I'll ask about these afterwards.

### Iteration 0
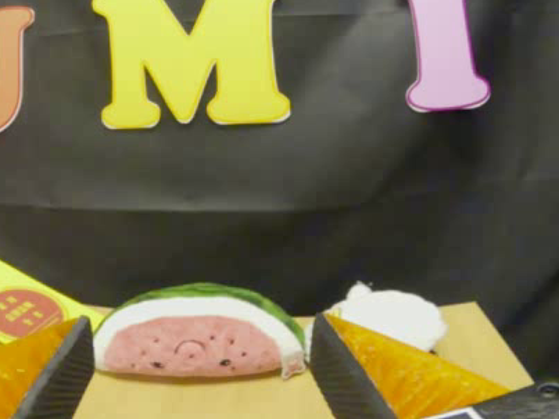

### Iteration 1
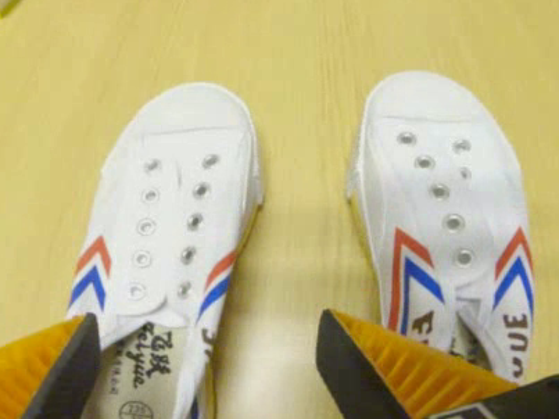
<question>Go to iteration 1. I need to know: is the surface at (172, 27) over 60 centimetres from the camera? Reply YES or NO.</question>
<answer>NO</answer>
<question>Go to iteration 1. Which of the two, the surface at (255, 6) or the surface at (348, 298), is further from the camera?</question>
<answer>the surface at (255, 6)</answer>
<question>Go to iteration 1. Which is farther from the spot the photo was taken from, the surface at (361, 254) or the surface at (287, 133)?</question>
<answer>the surface at (287, 133)</answer>
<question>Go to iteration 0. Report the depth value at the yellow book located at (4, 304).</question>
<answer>59.0 centimetres</answer>
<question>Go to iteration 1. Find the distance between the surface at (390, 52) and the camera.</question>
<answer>30.3 centimetres</answer>
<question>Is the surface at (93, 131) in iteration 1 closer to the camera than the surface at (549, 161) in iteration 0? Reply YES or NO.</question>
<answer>YES</answer>
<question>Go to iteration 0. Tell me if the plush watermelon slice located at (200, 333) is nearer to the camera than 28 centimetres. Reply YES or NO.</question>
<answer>NO</answer>
